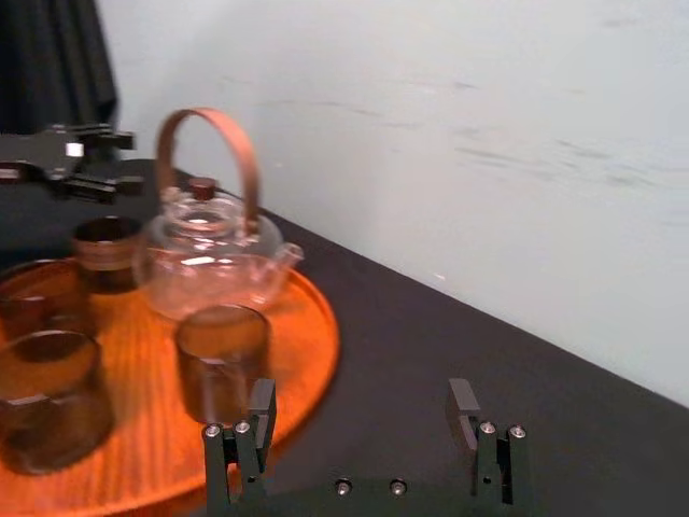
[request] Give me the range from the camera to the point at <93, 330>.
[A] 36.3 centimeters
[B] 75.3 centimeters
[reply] [A] 36.3 centimeters
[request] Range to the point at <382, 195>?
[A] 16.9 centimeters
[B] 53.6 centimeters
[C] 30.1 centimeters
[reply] [B] 53.6 centimeters
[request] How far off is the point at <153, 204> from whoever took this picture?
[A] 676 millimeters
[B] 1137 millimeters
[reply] [A] 676 millimeters
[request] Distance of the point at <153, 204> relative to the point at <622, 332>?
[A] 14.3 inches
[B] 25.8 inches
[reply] [B] 25.8 inches
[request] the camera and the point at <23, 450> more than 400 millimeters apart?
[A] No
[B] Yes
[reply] [A] No
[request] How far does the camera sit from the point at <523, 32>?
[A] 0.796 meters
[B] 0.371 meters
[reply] [B] 0.371 meters
